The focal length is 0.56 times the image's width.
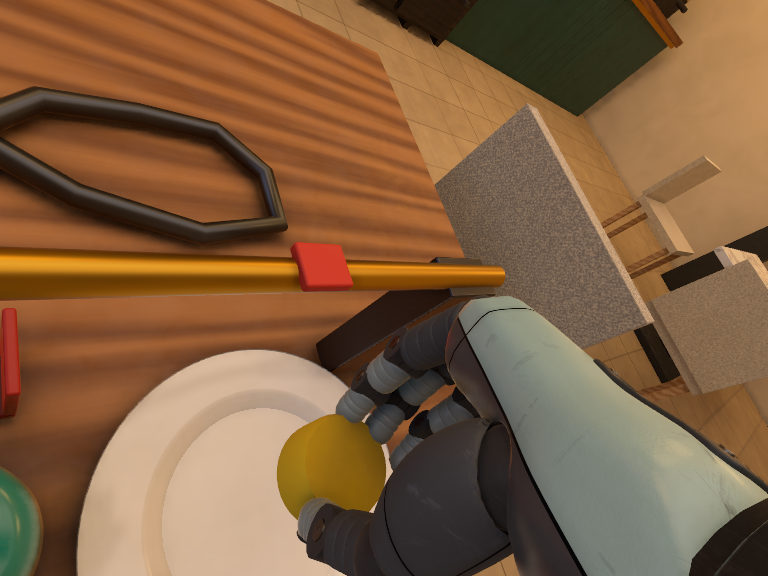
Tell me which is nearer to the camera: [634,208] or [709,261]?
[634,208]

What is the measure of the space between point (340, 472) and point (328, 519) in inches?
1.45

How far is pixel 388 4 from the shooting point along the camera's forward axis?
2.85m

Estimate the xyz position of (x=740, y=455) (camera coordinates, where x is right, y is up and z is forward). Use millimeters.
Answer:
(2759, -1296, 3393)

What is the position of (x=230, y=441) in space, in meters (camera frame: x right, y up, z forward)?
(-0.128, -0.128, 0.365)

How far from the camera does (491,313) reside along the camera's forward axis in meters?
0.13

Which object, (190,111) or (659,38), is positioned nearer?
(190,111)

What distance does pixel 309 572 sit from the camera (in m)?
0.36

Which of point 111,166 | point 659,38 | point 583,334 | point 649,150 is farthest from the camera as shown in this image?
point 649,150

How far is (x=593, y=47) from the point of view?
4.20 meters

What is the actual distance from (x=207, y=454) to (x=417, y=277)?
8.68 inches

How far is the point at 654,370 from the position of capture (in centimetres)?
309.1

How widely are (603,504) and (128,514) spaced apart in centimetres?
32.6

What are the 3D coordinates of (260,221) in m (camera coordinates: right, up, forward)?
(-0.132, 0.071, 0.469)

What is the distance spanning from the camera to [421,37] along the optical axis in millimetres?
3233

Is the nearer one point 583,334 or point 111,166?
point 111,166

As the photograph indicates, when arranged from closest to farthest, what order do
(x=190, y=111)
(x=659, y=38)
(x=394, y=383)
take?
1. (x=394, y=383)
2. (x=190, y=111)
3. (x=659, y=38)

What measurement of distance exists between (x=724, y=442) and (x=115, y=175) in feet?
13.89

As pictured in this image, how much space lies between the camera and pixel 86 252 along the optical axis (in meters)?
0.17

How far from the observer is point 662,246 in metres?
4.86

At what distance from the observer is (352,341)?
0.42 metres

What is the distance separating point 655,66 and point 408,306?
596.0cm

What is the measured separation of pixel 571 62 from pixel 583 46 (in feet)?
0.58
